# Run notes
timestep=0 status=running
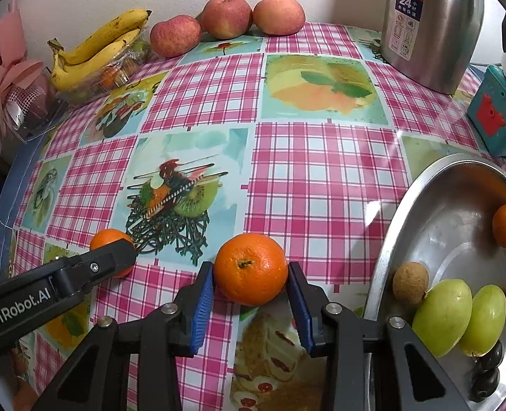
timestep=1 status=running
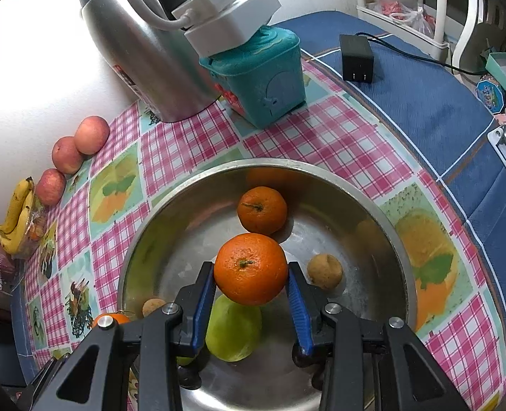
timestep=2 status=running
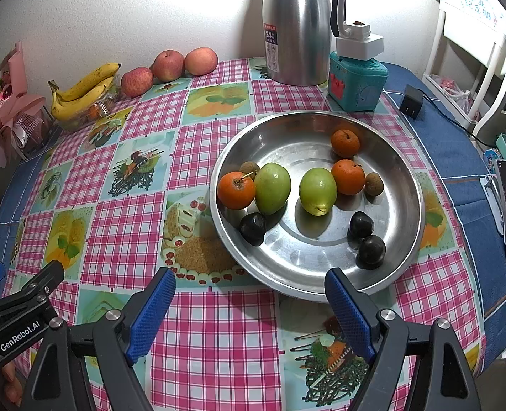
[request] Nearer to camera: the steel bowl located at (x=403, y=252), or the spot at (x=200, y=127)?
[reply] The steel bowl located at (x=403, y=252).
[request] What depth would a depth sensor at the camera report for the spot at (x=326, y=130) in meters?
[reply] 0.273 meters.
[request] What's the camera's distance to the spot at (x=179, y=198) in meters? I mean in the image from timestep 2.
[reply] 0.257 meters.
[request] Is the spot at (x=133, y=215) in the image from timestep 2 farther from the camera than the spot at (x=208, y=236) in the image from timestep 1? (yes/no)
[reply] Yes.
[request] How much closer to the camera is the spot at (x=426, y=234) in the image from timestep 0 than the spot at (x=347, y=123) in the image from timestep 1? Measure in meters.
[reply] 0.080 meters.
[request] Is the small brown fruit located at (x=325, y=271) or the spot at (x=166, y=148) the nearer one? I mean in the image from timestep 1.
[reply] The small brown fruit located at (x=325, y=271).
